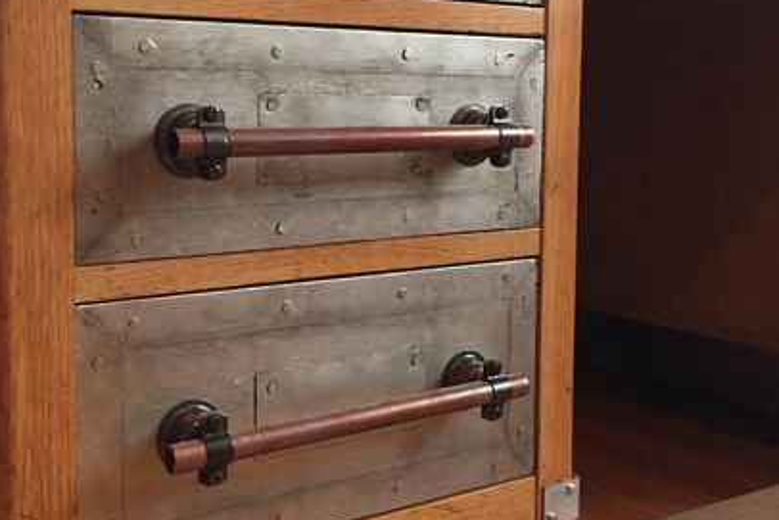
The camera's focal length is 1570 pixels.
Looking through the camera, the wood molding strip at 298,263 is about 100 centimeters away.
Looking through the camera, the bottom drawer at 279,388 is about 99 centimeters away.
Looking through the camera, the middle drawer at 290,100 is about 99 centimeters away.
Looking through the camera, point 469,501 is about 109 centimeters away.
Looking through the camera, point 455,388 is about 105 centimeters away.
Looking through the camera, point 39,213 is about 91 centimeters away.
